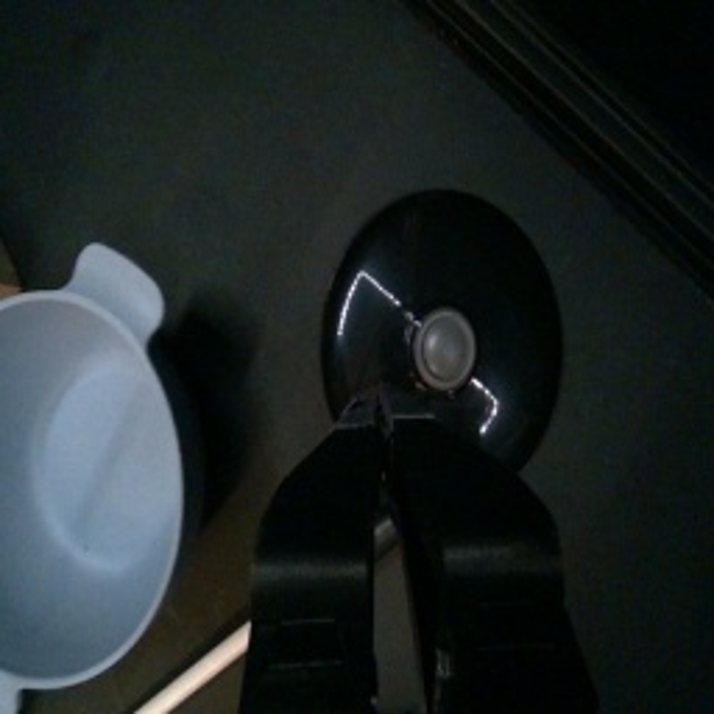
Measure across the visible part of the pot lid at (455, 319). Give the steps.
Physical span ≈ 11.3 cm
Edge pixels: (334, 286), (560, 349)
Span in pixels = √((560 - 334)² + (349 - 286)²) = 235 px
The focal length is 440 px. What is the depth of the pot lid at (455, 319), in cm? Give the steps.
Distance from the camera = focal length · physical span / span in pixels = 440 · 11.3 / 235 = 21.2 cm
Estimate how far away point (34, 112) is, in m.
0.231
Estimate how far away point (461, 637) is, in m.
0.070
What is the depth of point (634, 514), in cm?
20.9
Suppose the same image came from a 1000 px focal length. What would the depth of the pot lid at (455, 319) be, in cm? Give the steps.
Distance from the camera = focal length · physical span / span in pixels = 1000 · 11.3 / 235 = 48.1 cm
